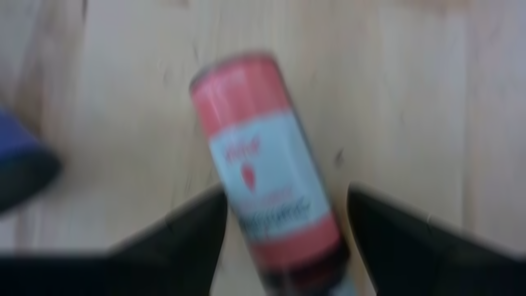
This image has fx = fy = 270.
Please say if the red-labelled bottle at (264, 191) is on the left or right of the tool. left
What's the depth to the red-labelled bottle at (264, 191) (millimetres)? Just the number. 79
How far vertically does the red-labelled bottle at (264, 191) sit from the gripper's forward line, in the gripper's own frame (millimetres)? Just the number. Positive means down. -17
